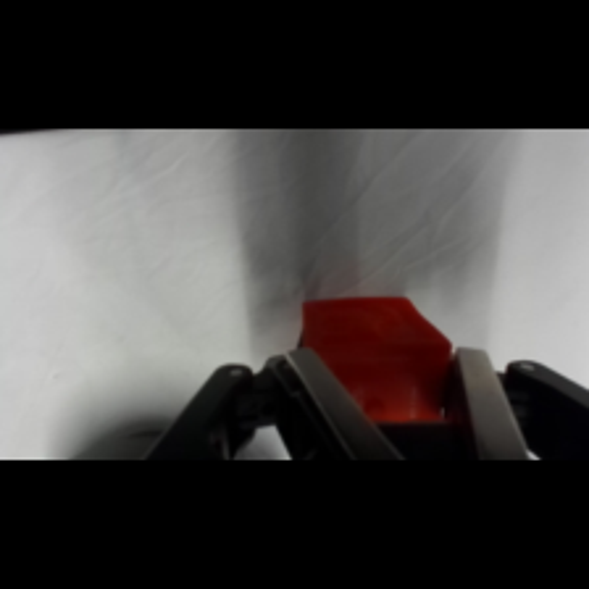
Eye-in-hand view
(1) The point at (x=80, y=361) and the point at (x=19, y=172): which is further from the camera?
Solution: The point at (x=80, y=361) is the farther one.
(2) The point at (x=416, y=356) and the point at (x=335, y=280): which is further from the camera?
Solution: The point at (x=335, y=280) is the farther one.
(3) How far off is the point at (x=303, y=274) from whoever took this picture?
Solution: I'd estimate 18.4 cm.
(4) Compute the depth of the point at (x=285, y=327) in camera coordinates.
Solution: Somewhere near 19.3 cm.
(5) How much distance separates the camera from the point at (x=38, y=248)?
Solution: 18.3 cm.
